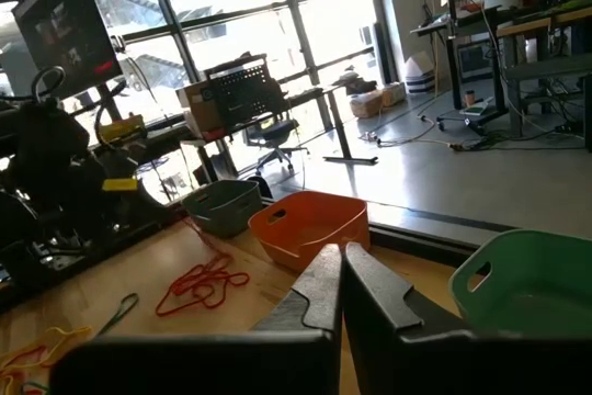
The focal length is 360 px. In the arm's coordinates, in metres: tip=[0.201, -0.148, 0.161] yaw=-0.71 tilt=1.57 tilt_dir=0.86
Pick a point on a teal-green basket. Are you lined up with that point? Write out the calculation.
Teal-green basket: pixel (568, 286)
Spot straight below the gripper: below the picture
Error right in the picture ≈ 0.151 m
Error up in the picture ≈ 0.135 m
Picture right, in the arm's axes = (cos(yaw), sin(yaw)) = (cos(-0.71), sin(-0.71)) = (0.758, -0.652)
Picture up, in the arm's axes = (-sin(yaw), cos(yaw)) = (0.652, 0.758)
Move = error right × picture right + error up × picture up = 0.151 × (0.758, -0.652) + 0.135 × (0.652, 0.758) = (0.202, 0.004) m
Goal = tip + move = (0.201, -0.148) + (0.202, 0.004) = (0.403, -0.144) m
Length of the move = √(0.202² + 0.004²) = 0.202 m
Lined up (within 0.02 m)? 0.202 ≥ 0.02, so no
